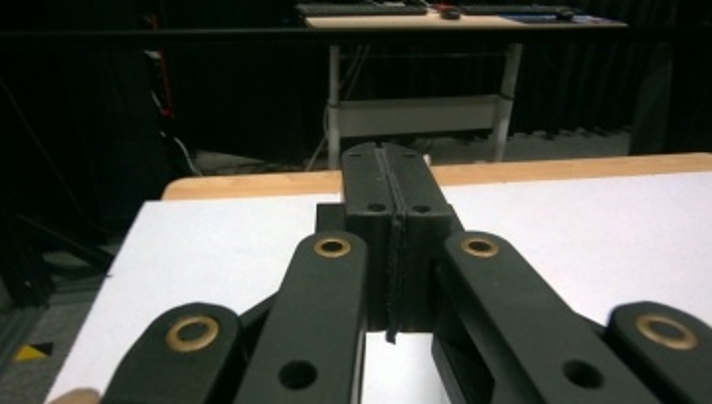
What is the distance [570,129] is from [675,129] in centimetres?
134.9

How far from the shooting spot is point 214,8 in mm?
1867

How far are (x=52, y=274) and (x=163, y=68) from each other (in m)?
1.027

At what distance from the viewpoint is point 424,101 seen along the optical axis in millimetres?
1925

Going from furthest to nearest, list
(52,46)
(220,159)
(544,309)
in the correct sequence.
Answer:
1. (220,159)
2. (52,46)
3. (544,309)

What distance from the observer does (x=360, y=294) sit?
0.066 metres

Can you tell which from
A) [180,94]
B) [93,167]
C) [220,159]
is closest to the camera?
[93,167]

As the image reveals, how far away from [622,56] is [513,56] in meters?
1.103

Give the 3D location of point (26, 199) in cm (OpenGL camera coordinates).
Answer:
(-95.1, 0.9, -121.3)

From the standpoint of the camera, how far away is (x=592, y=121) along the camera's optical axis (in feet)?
8.726

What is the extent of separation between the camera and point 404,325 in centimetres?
9.0

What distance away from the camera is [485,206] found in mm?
469

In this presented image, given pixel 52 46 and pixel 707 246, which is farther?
pixel 52 46

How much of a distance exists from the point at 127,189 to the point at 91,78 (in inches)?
14.92

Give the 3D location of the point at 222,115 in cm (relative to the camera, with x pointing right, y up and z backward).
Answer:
(-64.3, 41.5, -205.5)

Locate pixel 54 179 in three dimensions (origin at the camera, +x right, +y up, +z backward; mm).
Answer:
(-898, 68, -1253)

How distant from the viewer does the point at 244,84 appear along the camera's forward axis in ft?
6.483

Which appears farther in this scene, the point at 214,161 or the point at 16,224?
the point at 214,161

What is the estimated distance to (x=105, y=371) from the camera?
0.269m

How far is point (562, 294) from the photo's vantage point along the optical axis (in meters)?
0.347

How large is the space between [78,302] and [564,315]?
1.563 metres

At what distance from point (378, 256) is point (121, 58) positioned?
1.477 meters
